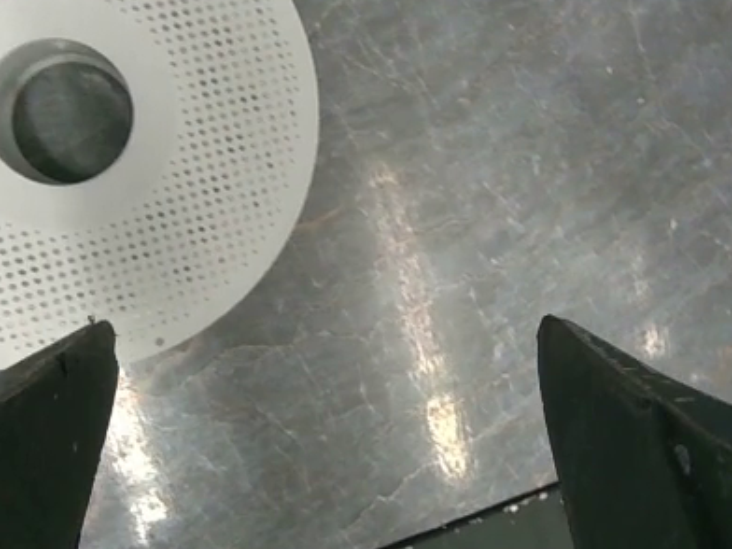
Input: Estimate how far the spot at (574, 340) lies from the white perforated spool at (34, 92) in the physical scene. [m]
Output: 0.284 meters
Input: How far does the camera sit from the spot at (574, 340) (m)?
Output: 0.131 meters
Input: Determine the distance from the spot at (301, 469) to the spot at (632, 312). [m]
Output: 0.207 meters
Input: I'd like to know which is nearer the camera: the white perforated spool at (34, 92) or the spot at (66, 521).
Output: the spot at (66, 521)
